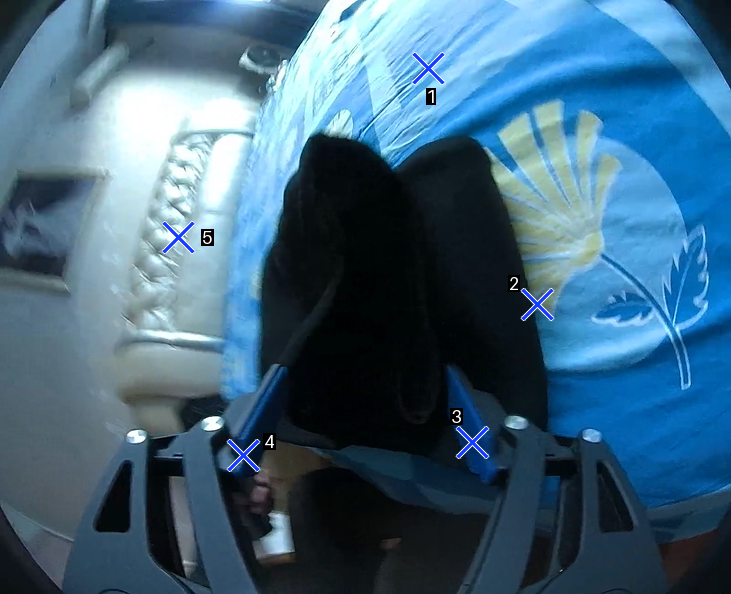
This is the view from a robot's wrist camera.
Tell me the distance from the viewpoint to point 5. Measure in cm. I'd estimate 117.3 centimetres.
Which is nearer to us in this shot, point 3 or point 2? Point 3 is closer to the camera.
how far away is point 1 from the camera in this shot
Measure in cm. Estimated at 18.9 centimetres.
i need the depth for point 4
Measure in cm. It's roughly 6.6 centimetres from the lens.
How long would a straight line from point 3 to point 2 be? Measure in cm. 7.4 centimetres or so.
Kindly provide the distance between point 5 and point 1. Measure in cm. Just about 140.5 centimetres.
